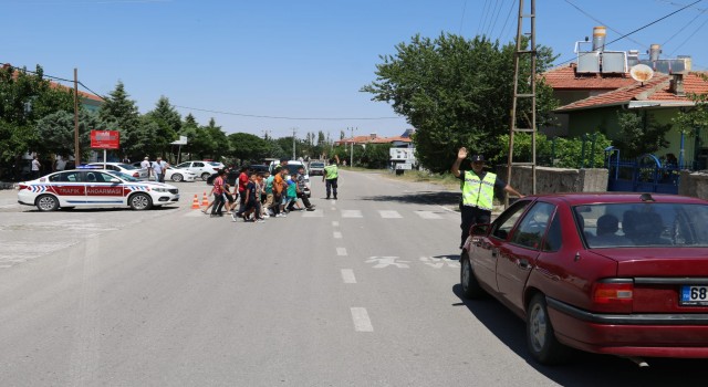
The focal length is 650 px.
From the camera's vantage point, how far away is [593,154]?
19844 mm

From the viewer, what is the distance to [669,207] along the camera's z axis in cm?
540

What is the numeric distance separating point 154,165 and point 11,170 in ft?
32.7

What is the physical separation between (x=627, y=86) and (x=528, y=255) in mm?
25905

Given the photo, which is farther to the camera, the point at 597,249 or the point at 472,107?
the point at 472,107

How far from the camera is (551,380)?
16.1 ft

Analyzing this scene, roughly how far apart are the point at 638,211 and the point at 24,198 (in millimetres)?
20050

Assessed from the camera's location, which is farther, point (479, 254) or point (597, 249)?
point (479, 254)

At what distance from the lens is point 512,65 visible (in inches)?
1089

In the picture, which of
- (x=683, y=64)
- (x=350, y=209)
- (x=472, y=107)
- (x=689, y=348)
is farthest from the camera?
(x=683, y=64)

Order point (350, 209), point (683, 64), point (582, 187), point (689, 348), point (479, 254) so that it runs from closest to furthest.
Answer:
point (689, 348) < point (479, 254) < point (582, 187) < point (350, 209) < point (683, 64)

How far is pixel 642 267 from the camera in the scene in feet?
14.8

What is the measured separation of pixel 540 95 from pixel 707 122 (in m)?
12.9

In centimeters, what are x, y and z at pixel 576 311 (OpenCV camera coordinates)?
(158, 84, 465)

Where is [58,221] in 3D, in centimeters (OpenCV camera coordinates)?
(-808, 77, 1786)

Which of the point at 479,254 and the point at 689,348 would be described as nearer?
the point at 689,348

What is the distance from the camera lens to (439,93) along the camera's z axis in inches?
1101

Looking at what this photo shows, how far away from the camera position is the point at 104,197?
21172 millimetres

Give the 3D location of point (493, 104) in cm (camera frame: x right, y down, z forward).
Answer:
(602, -383, 2814)

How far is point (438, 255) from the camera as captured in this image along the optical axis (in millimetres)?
11805

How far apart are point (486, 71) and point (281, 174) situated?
1193 cm

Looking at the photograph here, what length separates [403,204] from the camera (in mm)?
27500

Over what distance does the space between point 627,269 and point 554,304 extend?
2.15 feet
